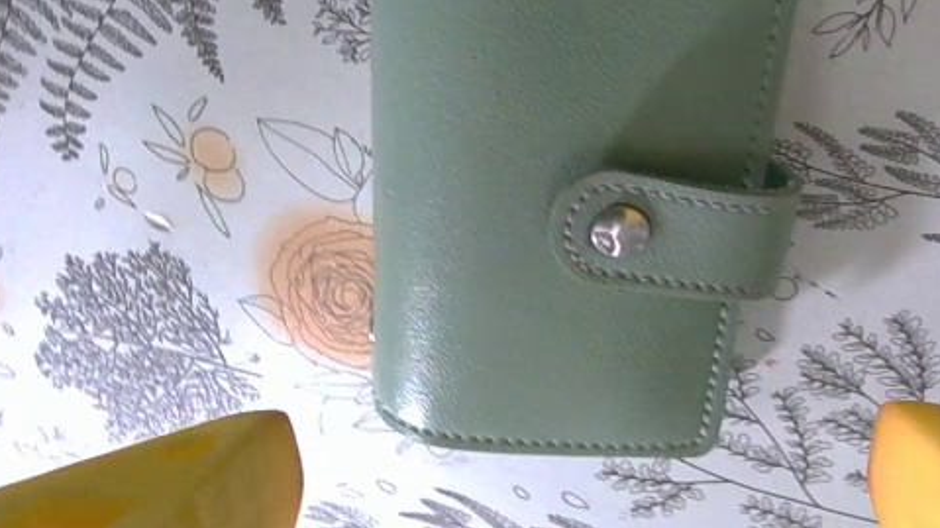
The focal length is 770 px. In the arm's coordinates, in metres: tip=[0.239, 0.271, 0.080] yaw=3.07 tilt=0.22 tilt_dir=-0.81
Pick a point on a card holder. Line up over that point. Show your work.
Card holder: at (532, 73)
Spot straight below the gripper: (622, 283)
Offset right in the picture: about -0.015 m
Offset up in the picture: about 0.037 m
Picture right, in the arm's axes = (cos(yaw), sin(yaw)) = (cos(3.07), sin(3.07)) = (-0.997, 0.072)
Picture up, in the arm's axes = (-sin(yaw), cos(yaw)) = (-0.072, -0.997)
Move = offset right * picture right + offset up * picture up = -0.015 * (-0.997, 0.072) + 0.037 * (-0.072, -0.997) = (0.012, -0.038) m
Goal = tip + move = (0.239, 0.271) + (0.012, -0.038) = (0.251, 0.233) m
Length of the move = sqrt(0.012^2 + (-0.038)^2) = 0.040 m
Lined up before moving (within 0.02 m)? 0.040 >= 0.02, so no
